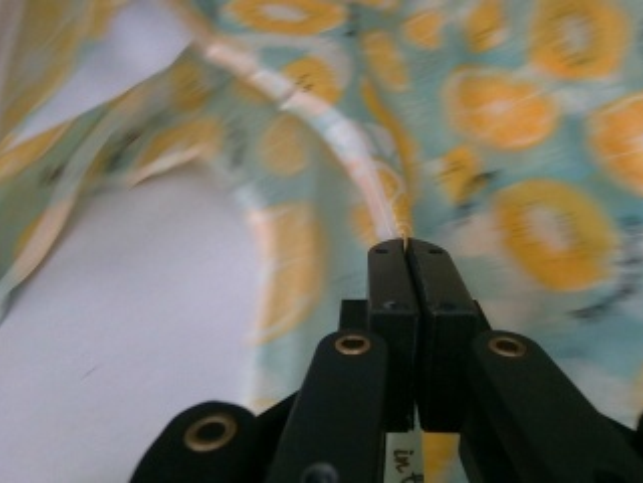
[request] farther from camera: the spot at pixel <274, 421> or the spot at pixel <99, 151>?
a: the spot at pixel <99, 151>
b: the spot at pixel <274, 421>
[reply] a
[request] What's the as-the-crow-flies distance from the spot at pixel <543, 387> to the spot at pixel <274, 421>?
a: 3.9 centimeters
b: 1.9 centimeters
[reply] a
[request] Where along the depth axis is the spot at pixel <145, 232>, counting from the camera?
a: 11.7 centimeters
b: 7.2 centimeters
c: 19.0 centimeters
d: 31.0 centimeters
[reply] c
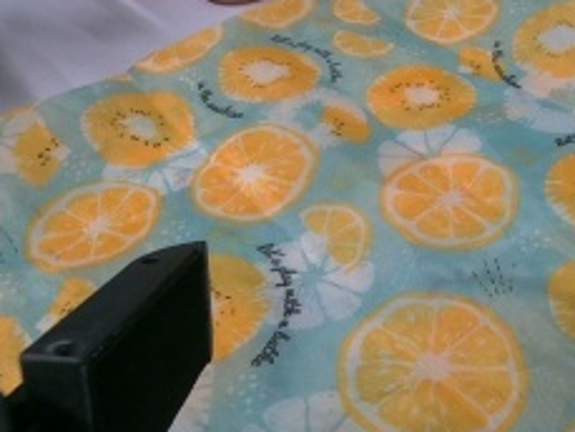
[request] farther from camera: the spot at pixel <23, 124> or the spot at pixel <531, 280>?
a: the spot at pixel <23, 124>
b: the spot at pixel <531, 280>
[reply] a
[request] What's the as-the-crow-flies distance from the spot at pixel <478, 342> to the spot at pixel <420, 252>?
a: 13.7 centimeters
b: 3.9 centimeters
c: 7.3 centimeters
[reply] b
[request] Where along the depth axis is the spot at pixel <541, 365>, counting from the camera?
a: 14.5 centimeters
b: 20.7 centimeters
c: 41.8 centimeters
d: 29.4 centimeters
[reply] a
